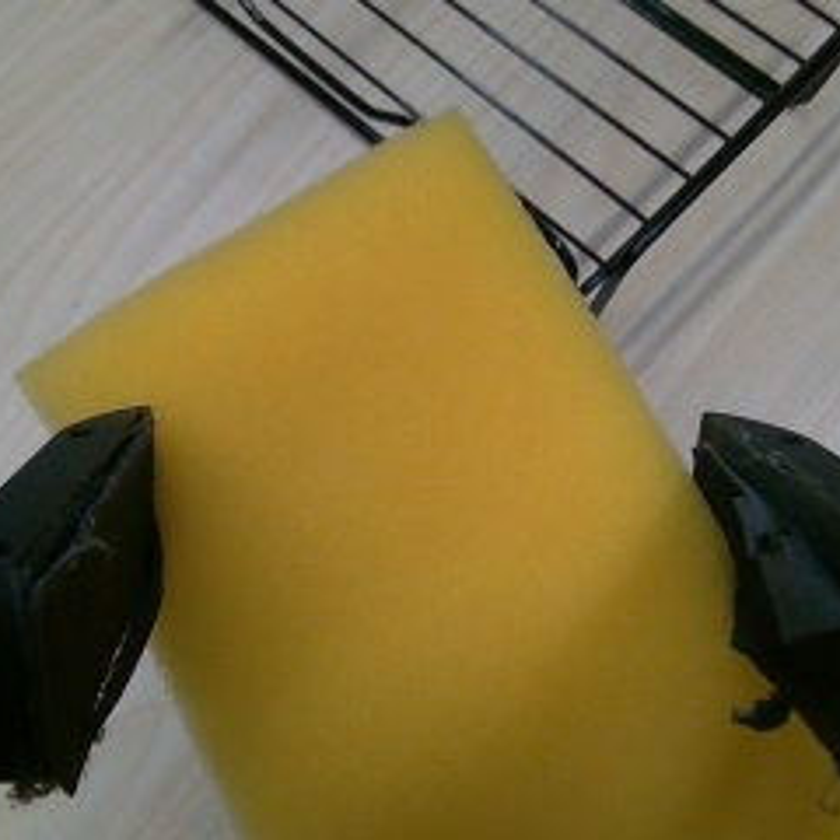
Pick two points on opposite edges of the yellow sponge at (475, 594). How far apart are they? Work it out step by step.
Real span ≈ 6.8 cm
Edges: (212, 760), (680, 466)
Apparent span = √((680 - 212)² + (760 - 466)²) = 553 px
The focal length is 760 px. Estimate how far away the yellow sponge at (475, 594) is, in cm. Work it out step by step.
Depth = focal length × real span / apparent span = 760 × 6.8 / 553 = 9.3 cm
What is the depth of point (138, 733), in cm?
20.9
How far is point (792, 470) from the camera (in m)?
0.082
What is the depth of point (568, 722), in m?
0.086
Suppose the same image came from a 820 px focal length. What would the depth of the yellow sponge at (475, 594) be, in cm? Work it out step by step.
Depth = focal length × real span / apparent span = 820 × 6.8 / 553 = 10.1 cm
